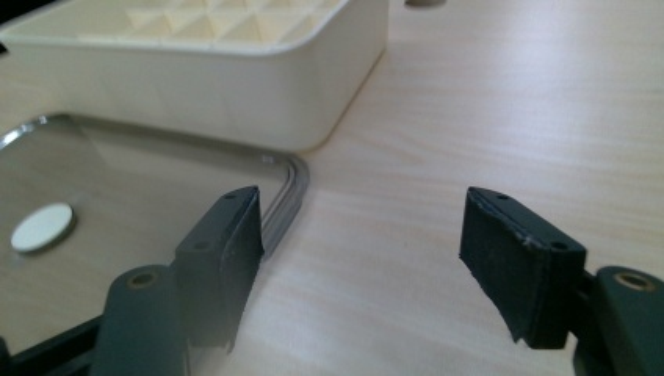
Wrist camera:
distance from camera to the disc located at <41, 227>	207 millimetres
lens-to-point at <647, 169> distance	187 millimetres
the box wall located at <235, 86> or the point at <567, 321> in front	the point at <567, 321>
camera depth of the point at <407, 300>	153 millimetres
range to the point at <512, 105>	242 millimetres
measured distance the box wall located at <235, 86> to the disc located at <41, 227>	148 millimetres
